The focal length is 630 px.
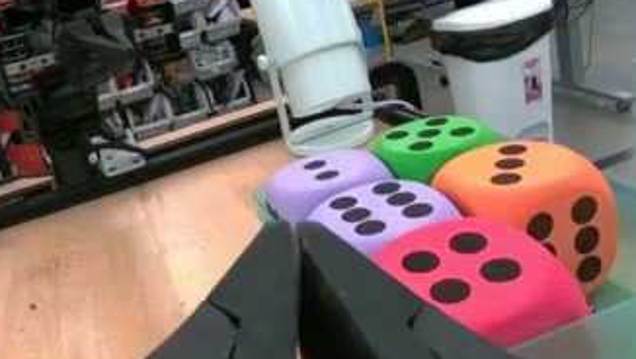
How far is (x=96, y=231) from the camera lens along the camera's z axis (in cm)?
63.2

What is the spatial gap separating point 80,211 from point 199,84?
1671mm

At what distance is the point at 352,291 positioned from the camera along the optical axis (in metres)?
0.08

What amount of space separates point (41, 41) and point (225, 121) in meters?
0.32

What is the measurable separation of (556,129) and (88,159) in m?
2.36

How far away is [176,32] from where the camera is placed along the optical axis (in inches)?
86.80

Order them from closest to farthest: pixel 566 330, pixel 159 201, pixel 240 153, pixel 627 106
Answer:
pixel 566 330, pixel 159 201, pixel 240 153, pixel 627 106

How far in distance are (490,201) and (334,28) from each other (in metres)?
0.35

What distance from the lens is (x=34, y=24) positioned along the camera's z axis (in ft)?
1.96

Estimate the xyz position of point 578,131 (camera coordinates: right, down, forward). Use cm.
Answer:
(102.0, -19.6, 266.1)

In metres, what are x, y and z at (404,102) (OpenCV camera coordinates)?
(0.097, -0.089, 0.743)

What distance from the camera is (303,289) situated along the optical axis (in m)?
0.09

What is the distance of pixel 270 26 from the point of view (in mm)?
670

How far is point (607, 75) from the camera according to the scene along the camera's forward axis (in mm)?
3175

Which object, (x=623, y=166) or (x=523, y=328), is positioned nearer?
(x=523, y=328)

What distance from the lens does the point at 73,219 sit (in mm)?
672

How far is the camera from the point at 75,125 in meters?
0.70

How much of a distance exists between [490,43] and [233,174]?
180.5 cm

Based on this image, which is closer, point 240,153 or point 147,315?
point 147,315

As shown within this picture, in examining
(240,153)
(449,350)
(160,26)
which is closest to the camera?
(449,350)

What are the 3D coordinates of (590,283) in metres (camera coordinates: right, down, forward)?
(0.152, 0.058, 0.386)

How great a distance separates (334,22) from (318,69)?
0.05 meters

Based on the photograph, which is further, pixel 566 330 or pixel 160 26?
pixel 160 26
